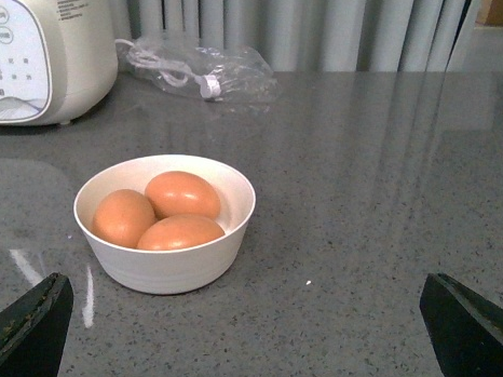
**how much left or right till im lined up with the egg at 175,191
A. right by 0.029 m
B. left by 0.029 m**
B

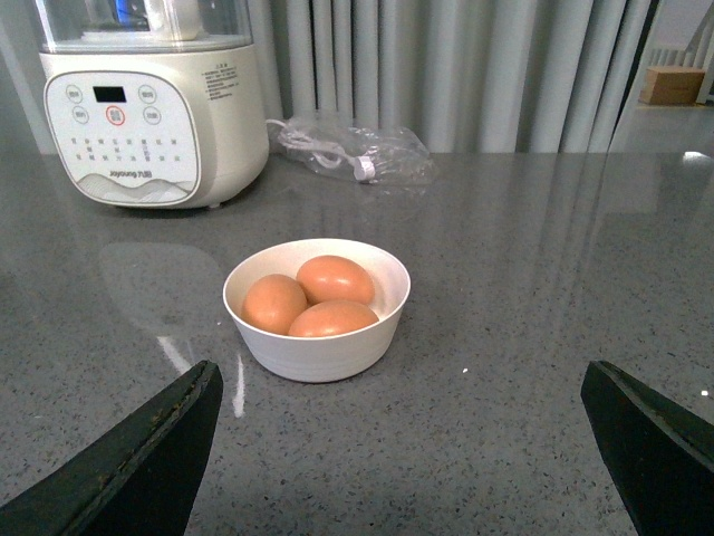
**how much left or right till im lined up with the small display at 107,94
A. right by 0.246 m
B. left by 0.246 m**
B

